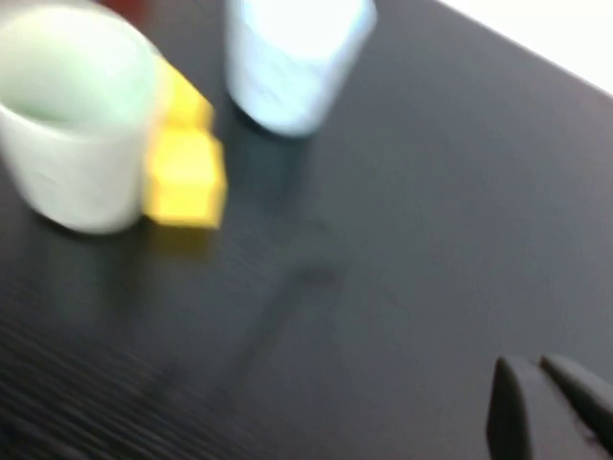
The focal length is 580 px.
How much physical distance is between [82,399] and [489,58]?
43.8 centimetres

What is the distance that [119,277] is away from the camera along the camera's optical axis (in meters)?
0.31

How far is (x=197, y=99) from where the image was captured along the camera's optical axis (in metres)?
0.34

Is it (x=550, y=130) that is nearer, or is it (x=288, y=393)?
(x=288, y=393)

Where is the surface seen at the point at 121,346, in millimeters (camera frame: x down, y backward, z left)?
(54, -287, 88)

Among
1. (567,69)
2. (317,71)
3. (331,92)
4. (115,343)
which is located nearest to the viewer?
(115,343)

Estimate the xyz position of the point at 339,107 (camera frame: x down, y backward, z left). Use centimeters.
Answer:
(-9.6, -43.2, -3.0)

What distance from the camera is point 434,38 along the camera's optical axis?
514mm

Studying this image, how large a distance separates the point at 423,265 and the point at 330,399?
114mm

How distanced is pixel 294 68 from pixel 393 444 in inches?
8.62

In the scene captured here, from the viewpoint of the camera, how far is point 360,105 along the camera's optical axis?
43.9cm

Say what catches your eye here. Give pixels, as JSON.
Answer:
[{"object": "green cup", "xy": [72, 124]}]

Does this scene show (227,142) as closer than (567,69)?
Yes

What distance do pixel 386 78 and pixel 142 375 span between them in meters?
0.30

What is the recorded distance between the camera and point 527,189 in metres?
0.44

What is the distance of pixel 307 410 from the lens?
0.30 meters

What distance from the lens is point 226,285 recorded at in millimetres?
324

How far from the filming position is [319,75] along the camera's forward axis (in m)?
0.35
